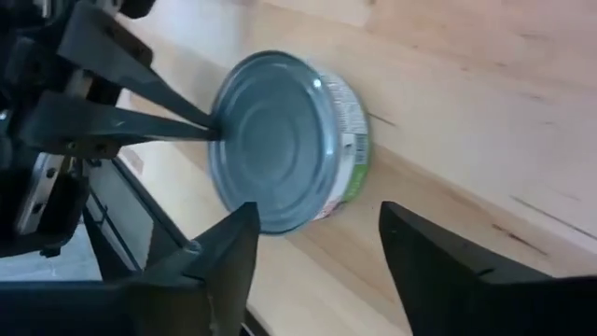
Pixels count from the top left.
Give me the in-plane correction for aiming the gripper at the blue-grey-topped tin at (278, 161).

1.9 centimetres to the left and 0.8 centimetres up.

Along the tool's pointing axis, how far past the tip is the blue-grey-topped tin?

3.7 centimetres.

